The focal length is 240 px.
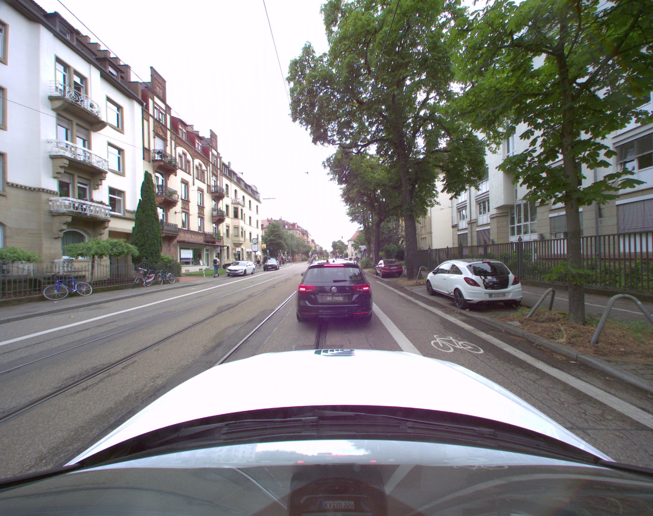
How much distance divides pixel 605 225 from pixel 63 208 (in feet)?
104

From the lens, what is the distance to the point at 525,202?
16.4 ft

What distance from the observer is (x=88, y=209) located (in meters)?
16.0

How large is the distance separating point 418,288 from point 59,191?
877 inches

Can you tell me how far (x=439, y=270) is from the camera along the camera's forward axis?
923cm

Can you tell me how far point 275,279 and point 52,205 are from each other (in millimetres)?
14036

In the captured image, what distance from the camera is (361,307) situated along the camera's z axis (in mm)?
5093

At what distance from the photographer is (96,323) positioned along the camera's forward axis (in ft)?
20.5

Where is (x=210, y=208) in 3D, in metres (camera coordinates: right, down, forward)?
(-17.27, -6.75, 35.15)

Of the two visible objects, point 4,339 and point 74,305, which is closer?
point 4,339

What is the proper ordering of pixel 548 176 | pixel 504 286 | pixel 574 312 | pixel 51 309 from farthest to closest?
pixel 51 309, pixel 504 286, pixel 574 312, pixel 548 176

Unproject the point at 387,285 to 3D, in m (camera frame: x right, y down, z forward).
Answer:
(3.18, 1.61, 13.87)

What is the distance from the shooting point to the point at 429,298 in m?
9.31

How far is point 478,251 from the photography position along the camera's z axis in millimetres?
14863

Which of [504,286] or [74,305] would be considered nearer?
[504,286]

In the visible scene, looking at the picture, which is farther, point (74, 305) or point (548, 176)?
point (74, 305)

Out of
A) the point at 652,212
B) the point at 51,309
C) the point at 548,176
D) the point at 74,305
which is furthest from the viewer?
the point at 652,212

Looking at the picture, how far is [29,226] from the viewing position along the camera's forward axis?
1405 centimetres

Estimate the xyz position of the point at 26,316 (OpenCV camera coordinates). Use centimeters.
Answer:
(-888, 173, 712)

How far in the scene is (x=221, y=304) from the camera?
8.46 m

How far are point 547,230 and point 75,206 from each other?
3146 cm

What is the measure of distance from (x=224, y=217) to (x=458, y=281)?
39.1 meters

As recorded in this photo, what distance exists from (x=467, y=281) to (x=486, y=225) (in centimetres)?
1954
